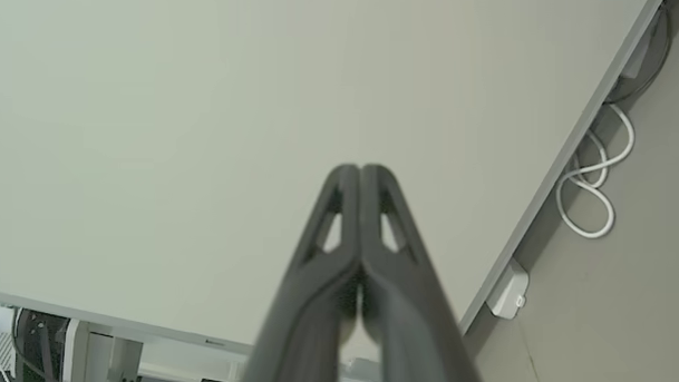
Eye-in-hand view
Question: what is distance of the point at (446, 137) to the camera
Answer: About 783 mm

Question: what is distance of the point at (466, 204) to the camera
Answer: About 851 mm

Question: what is distance of the point at (430, 59) to the camera
Answer: About 717 mm

Question: what is distance of the point at (177, 335) to the camera
Answer: About 977 mm

Question: what is distance of the point at (254, 41) to the camera
Answer: About 700 mm

